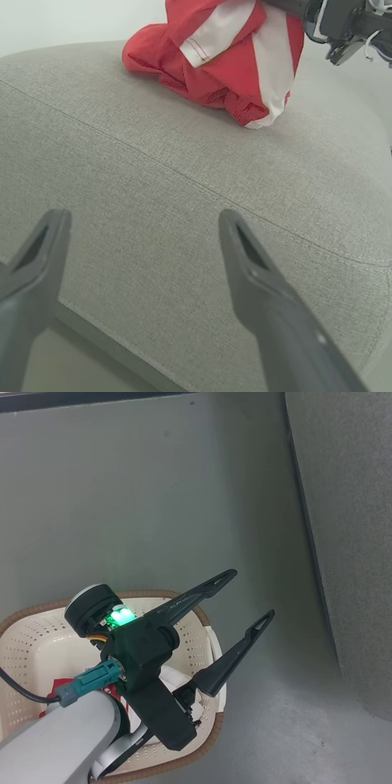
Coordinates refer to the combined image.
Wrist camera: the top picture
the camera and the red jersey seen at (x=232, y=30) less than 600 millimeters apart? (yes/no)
yes
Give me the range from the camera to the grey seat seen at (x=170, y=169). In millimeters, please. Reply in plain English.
Measured from the camera, the grey seat seen at (x=170, y=169) is 360 millimeters away.
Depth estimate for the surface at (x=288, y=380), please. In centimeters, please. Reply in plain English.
The distance between the lens and the surface at (x=288, y=380) is 8.3 centimeters.
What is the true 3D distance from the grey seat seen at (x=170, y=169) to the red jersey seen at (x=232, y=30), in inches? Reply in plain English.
The vector from the grey seat seen at (x=170, y=169) to the red jersey seen at (x=232, y=30) has a length of 5.7 inches.
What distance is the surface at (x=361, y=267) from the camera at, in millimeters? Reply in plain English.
From the lens, the surface at (x=361, y=267) is about 343 millimeters away.
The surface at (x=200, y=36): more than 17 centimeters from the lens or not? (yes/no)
yes
